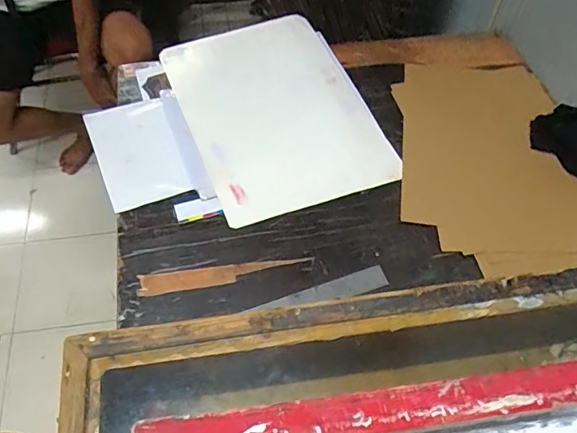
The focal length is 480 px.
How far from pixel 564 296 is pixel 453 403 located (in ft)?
0.624

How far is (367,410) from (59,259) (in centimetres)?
141.4

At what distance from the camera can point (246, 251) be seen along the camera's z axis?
649mm

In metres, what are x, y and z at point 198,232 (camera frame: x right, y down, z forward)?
(-0.125, 0.022, 0.666)

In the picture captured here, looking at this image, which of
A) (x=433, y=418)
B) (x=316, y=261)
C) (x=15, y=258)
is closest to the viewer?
(x=433, y=418)

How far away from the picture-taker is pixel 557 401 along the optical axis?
355mm

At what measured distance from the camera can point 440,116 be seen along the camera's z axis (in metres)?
0.786

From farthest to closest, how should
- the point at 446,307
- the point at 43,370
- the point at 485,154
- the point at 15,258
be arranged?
the point at 15,258 → the point at 43,370 → the point at 485,154 → the point at 446,307

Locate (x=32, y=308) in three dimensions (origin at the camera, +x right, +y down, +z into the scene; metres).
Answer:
(-0.777, 0.279, 1.428)

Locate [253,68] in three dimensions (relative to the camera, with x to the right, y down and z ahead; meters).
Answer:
(-0.063, -0.259, 0.847)

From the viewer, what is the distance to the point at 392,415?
33.8 centimetres

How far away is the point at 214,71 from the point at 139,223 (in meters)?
0.341

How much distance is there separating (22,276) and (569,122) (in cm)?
152.3

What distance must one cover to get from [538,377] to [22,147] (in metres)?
1.743

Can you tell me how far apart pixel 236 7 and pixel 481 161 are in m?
1.654

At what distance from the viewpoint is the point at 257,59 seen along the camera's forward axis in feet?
2.831

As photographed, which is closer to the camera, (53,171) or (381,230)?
(381,230)

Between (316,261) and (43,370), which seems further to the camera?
(43,370)

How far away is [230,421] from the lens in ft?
1.054

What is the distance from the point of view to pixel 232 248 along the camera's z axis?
650 mm

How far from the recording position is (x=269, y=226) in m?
0.671

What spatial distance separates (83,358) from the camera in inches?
16.48

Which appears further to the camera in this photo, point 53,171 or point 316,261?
point 53,171
